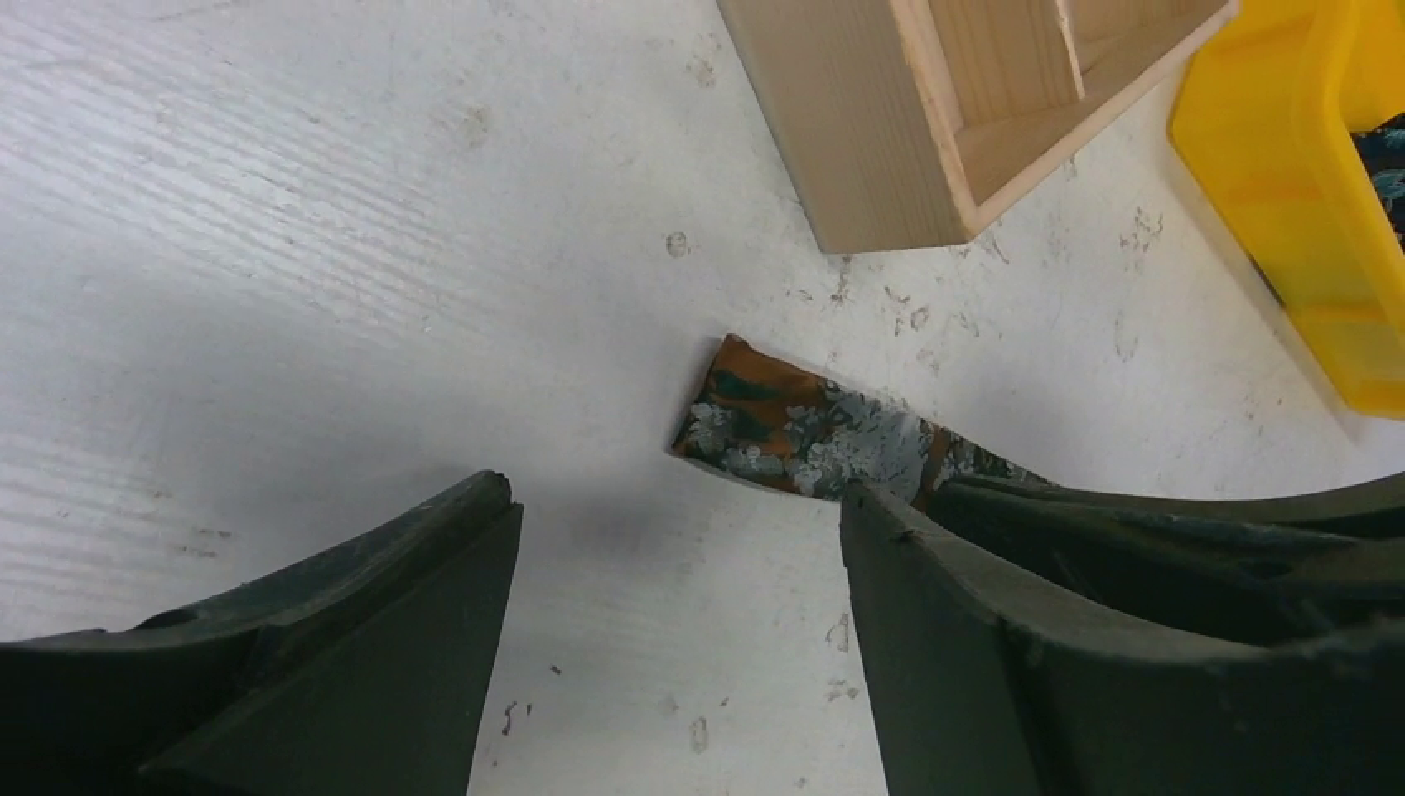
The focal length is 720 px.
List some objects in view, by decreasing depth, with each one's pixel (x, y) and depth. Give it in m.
yellow plastic bin: [1264, 116]; 0.289 m
camouflage fabric strip: [758, 418]; 0.197 m
wooden box: [895, 123]; 0.172 m

